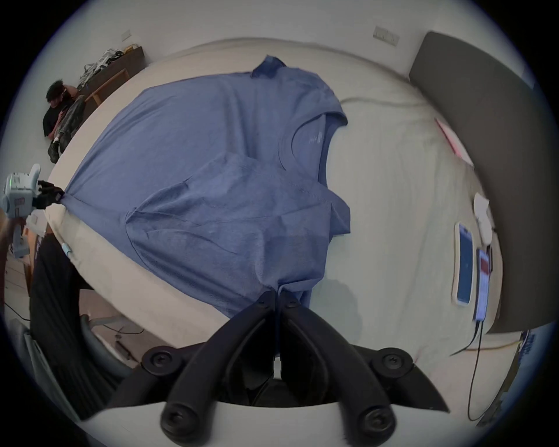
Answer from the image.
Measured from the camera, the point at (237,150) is 22.0 centimeters away.
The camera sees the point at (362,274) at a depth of 18.3 centimeters.
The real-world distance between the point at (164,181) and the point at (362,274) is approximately 30.1 centimeters.
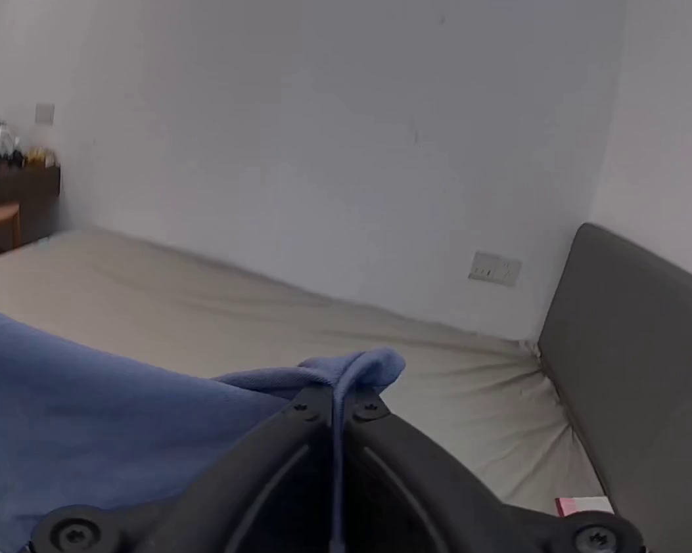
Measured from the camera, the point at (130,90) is 125.4 centimeters away.
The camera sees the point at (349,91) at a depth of 113.9 centimeters.
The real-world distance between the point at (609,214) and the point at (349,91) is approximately 95.5 centimeters.
